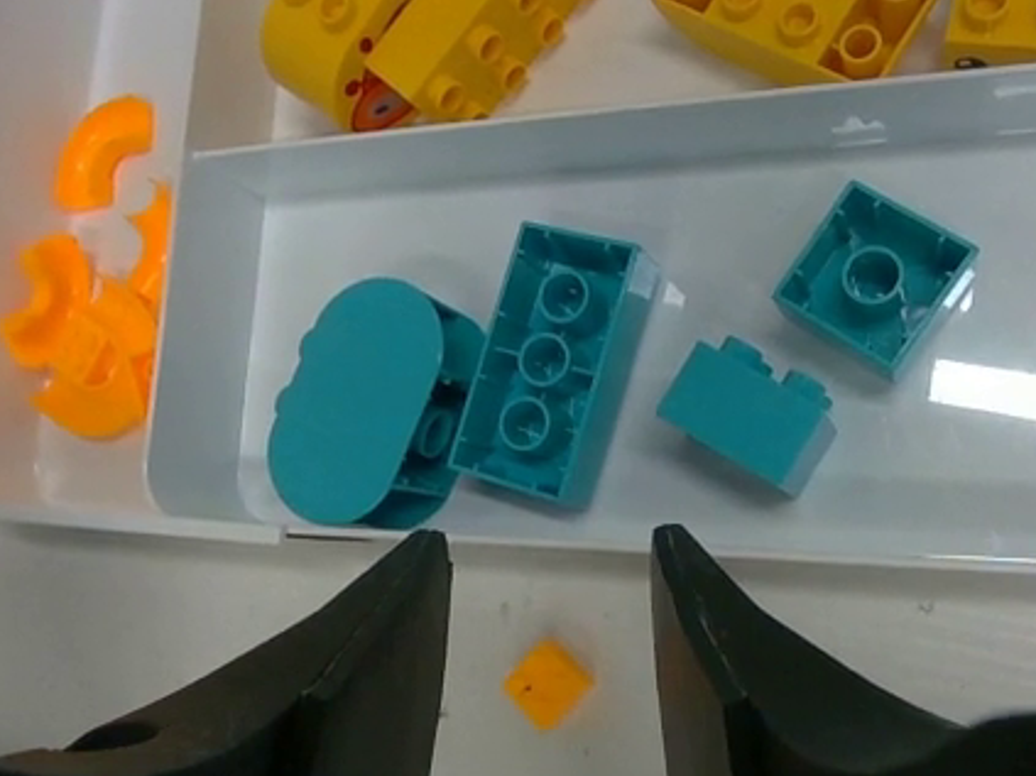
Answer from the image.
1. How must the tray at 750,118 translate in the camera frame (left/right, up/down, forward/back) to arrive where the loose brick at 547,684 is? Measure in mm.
48 left / 135 down / 13 forward
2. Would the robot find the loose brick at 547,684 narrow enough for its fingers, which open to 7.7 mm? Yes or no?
no
